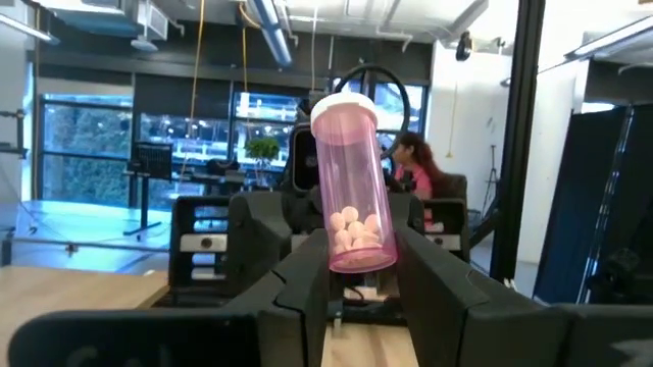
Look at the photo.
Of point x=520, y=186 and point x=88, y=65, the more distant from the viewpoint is point x=88, y=65.
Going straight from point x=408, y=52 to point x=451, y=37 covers 0.5 metres.
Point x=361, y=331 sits 0.6 metres from the camera.
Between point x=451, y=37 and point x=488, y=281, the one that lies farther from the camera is point x=451, y=37.
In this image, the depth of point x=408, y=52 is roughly 4.0 metres.
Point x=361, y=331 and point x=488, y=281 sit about 0.6 metres from each other.
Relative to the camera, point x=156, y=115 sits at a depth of 3.9 metres.
